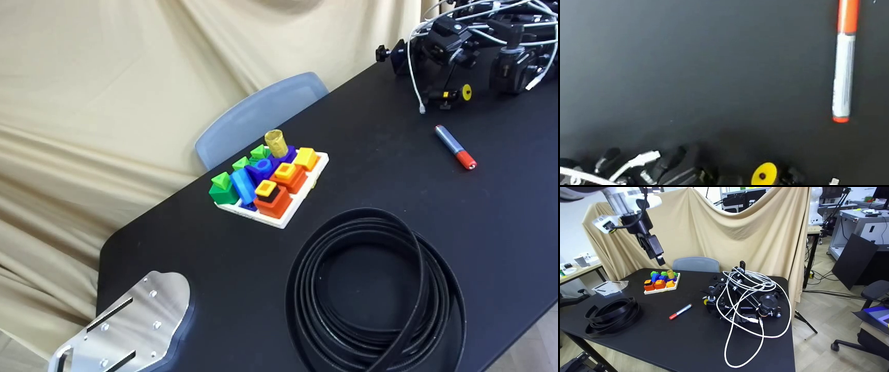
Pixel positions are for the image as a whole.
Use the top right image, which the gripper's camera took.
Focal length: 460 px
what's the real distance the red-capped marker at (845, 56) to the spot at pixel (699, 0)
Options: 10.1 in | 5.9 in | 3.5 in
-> 5.9 in
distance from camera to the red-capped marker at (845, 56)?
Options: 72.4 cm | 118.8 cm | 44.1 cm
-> 44.1 cm
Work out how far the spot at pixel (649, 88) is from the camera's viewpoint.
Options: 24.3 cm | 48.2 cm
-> 48.2 cm
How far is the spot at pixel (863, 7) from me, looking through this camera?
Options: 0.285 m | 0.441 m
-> 0.441 m
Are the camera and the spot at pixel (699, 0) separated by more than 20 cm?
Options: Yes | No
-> Yes
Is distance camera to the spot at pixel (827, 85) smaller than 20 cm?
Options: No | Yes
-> No
